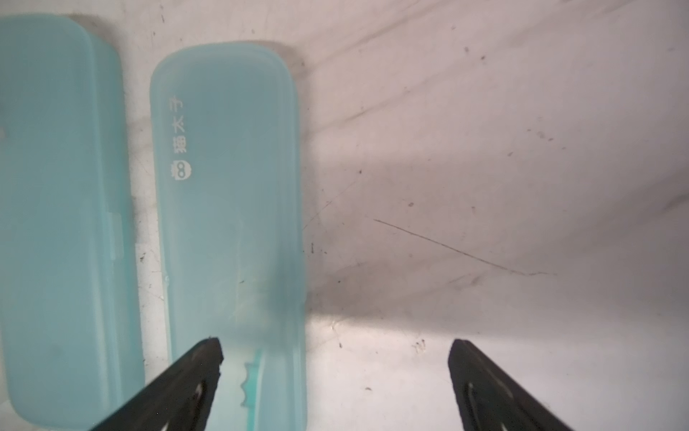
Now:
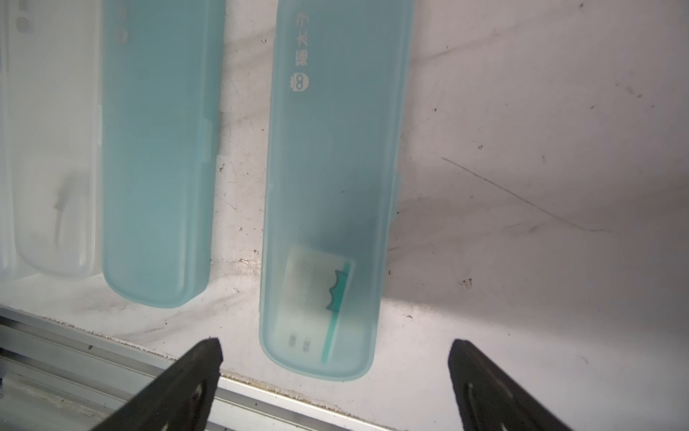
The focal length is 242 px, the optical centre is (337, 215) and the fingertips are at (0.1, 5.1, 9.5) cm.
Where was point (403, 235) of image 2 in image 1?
[348, 304]
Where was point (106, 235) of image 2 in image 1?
[8, 358]
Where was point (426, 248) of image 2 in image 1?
[373, 314]
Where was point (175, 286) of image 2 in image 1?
[98, 402]
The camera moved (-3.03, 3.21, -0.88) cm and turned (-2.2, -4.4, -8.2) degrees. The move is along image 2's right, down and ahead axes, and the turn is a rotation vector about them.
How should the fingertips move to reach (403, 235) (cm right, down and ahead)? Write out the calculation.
Same point in image 1: (348, 304)
Lens distortion: small
With the camera's turn undone = (348, 304) rotated by (2.2, 4.4, 8.2) degrees = (354, 296)
Parallax in y = 296 - 235 = 61 px
Pixels from centre = 296 - 215 = 81 px
Depth = (focal length × move down - pixels from centre × move ahead) / parallax = (242 × 3.21 - 81 × (-0.88)) / 61 = (776.82 - (-71.28)) / 61 = 848.1 / 61 = 13.9 cm
Right of the camera = (x - centre x) × depth / focal length = (403 - 337) × 13.9 / 242 = 3.8 cm
Down from the camera = (y - centre y) × depth / focal length = (235 - 215) × 13.9 / 242 = 1.1 cm
Offset = (right, down, depth) - fingertips = (3.8, 1.1, 13.9) - (0.1, 5.1, 9.5) = (3.7, -4.0, 4.4) cm
If I closed now, would that point be between the fingertips? no
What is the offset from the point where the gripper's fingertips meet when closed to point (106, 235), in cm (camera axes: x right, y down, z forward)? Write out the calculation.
Same point in image 1: (8, 358)
Lens distortion: small
With the camera's turn undone = (8, 358) rotated by (2.2, 4.4, 8.2) degrees = (47, 292)
Parallax in x = 47 - 106 = -59 px
Pixels from centre = 47 - 337 = -290 px
Depth = (focal length × move right - pixels from centre × move ahead) / parallax = (242 × (-3.03) - (-290) × (-0.88)) / (-59) = (-733.26 - 255.2) / (-59) = -988.46 / (-59) = 16.8 cm
Right of the camera = (x - centre x) × depth / focal length = (106 - 337) × 16.8 / 242 = -16.0 cm
Down from the camera = (y - centre y) × depth / focal length = (235 - 215) × 16.8 / 242 = 1.4 cm
Offset = (right, down, depth) - fingertips = (-16.0, 1.4, 16.8) - (0.1, 5.1, 9.5) = (-16.1, -3.7, 7.3) cm
If I closed now, would that point be between the fingertips? no
